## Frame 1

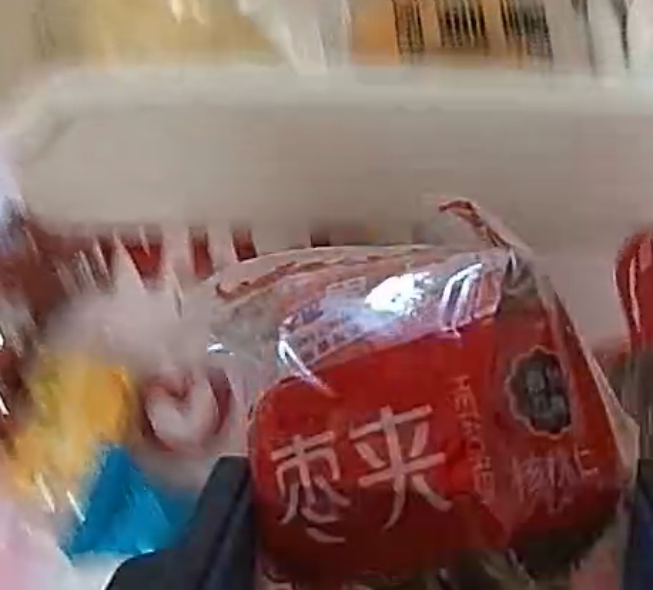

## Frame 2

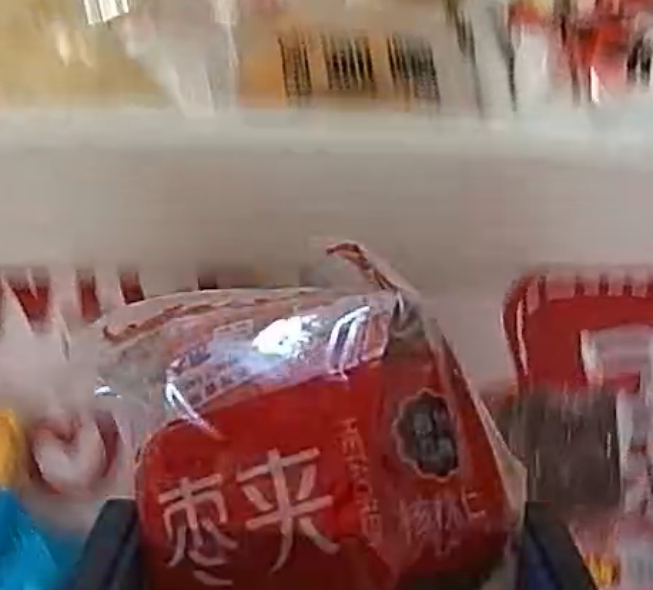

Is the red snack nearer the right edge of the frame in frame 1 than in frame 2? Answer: yes
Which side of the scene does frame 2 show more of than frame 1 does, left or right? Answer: right
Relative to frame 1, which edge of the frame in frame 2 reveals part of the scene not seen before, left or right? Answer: right
